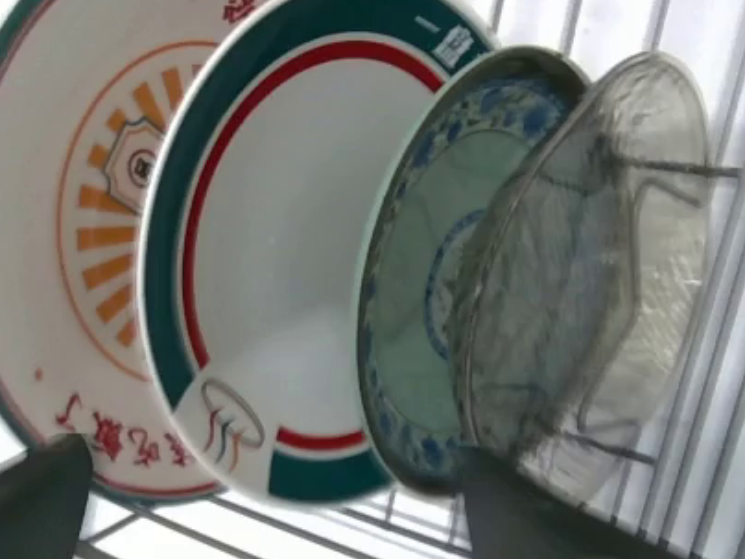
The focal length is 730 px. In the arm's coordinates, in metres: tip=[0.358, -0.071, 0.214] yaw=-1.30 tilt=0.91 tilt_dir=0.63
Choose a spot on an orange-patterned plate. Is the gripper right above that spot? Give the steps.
Orange-patterned plate: at (87, 71)
Going straight down, the gripper lands at: (387, 418)
Gap right in the picture ≈ -0.082 m
Gap up in the picture ≈ 0.103 m
Picture right, in the arm's axes = (cos(yaw), sin(yaw)) = (cos(-1.30), sin(-1.30)) = (0.267, -0.964)
Picture up, in the arm's axes = (-sin(yaw), cos(yaw)) = (0.964, 0.267)
Move = gap right × picture right + gap up × picture up = -0.082 × (0.267, -0.964) + 0.103 × (0.964, 0.267) = (0.077, 0.107) m
New position = tip + move = (0.358, -0.071) + (0.077, 0.107) = (0.435, 0.036) m
Distance to move = √(0.077² + 0.107²) = 0.132 m
Lined up (within 0.02 m)? 0.132 ≥ 0.02, so no
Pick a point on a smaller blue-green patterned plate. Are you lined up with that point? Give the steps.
Smaller blue-green patterned plate: at (513, 95)
Going straight down, the gripper lands at: (387, 418)
Gap right in the picture ≈ 0.030 m
Gap up in the picture ≈ 0.102 m
Picture right, in the arm's axes = (cos(yaw), sin(yaw)) = (cos(-1.30), sin(-1.30)) = (0.267, -0.964)
Picture up, in the arm's axes = (-sin(yaw), cos(yaw)) = (0.964, 0.267)
Move = gap right × picture right + gap up × picture up = 0.030 × (0.267, -0.964) + 0.102 × (0.964, 0.267) = (0.106, -0.002) m
New position = tip + move = (0.358, -0.071) + (0.106, -0.002) = (0.464, -0.073) m
Distance to move = √(0.106² + (-0.002)²) = 0.106 m
Lined up (within 0.02 m)? 0.106 ≥ 0.02, so no
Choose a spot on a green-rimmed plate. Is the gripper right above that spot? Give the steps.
Green-rimmed plate: at (295, 118)
Going straight down, the gripper lands at: (387, 418)
Gap right in the picture ≈ -0.030 m
Gap up in the picture ≈ 0.091 m
Picture right, in the arm's axes = (cos(yaw), sin(yaw)) = (cos(-1.30), sin(-1.30)) = (0.267, -0.964)
Picture up, in the arm's axes = (-sin(yaw), cos(yaw)) = (0.964, 0.267)
Move = gap right × picture right + gap up × picture up = -0.030 × (0.267, -0.964) + 0.091 × (0.964, 0.267) = (0.080, 0.053) m
New position = tip + move = (0.358, -0.071) + (0.080, 0.053) = (0.438, -0.018) m
Distance to move = √(0.080² + 0.053²) = 0.096 m
Lined up (within 0.02 m)? 0.096 ≥ 0.02, so no
